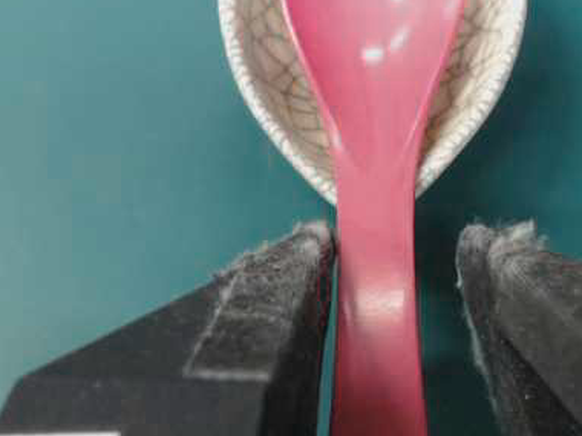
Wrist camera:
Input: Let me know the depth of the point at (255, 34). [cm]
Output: Depth: 20.1cm.
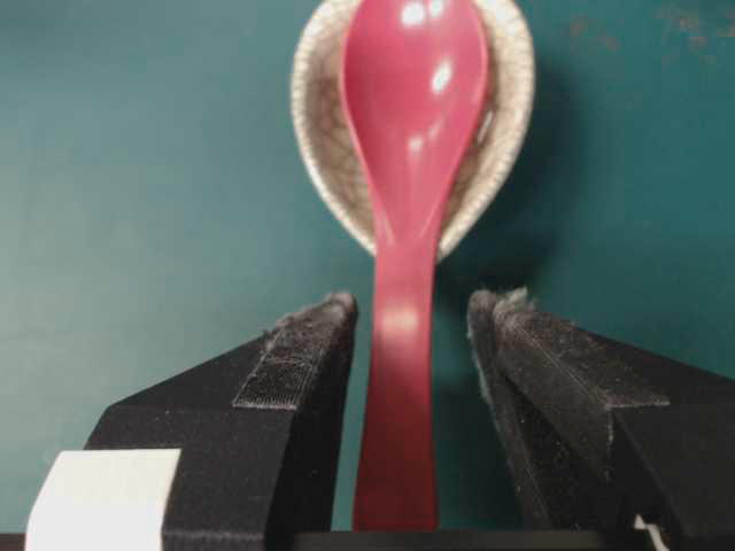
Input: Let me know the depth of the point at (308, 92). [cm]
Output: Depth: 19.4cm.
